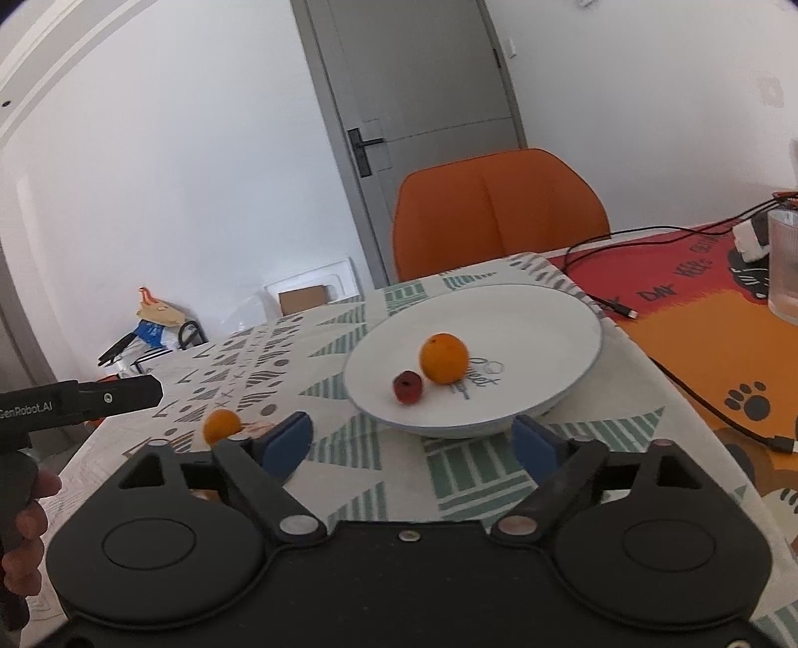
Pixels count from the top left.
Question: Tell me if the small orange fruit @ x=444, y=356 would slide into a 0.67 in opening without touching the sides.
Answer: No

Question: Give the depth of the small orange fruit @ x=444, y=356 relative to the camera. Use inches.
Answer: Looks like 11.3 in.

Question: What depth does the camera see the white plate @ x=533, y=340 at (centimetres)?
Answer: Approximately 30.6 cm.

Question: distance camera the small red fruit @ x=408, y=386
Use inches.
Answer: About 11.0 in.

